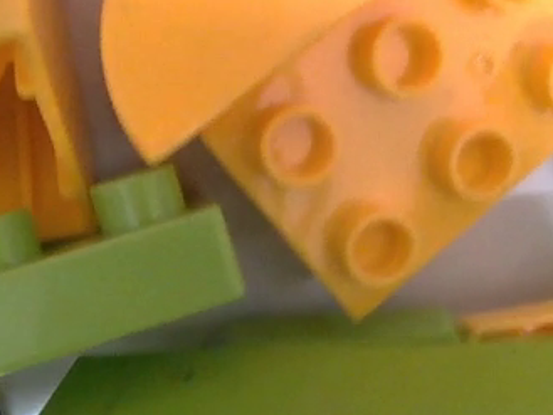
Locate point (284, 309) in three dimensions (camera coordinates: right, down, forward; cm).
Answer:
(0.1, 1.6, 10.2)

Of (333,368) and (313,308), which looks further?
(313,308)

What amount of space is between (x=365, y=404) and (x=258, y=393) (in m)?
0.012

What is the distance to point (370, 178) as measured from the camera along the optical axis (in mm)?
81

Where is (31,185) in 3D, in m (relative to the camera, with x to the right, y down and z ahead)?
(-0.026, -0.002, 0.069)

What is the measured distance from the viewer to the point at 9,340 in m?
0.064

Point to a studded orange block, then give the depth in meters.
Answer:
[426,121], 0.080 meters

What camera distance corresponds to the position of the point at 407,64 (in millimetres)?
78

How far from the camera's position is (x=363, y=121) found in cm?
7.8

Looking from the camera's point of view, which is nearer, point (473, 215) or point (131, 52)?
point (131, 52)

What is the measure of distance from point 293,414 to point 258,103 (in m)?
0.034

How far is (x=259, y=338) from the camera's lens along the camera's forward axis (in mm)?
95

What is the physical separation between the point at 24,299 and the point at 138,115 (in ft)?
0.069

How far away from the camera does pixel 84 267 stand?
0.064 metres

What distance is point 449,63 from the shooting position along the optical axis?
7.9cm

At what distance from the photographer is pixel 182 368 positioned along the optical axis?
8.0cm

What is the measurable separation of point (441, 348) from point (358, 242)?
0.016 metres

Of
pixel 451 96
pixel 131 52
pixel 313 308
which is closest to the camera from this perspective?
pixel 131 52
